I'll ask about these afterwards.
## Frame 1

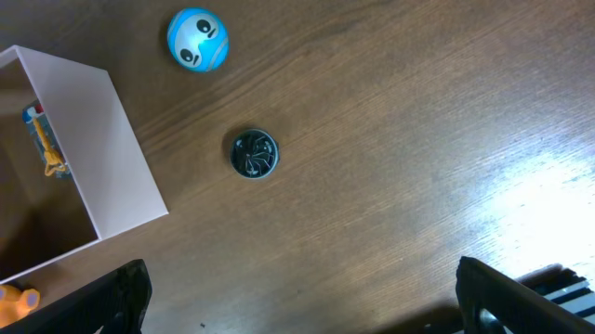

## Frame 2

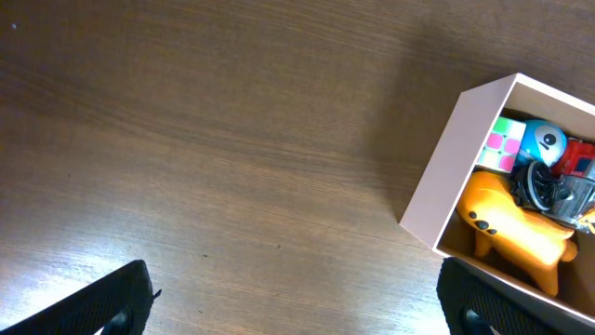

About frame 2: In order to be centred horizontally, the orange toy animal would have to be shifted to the left.
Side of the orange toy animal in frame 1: left.
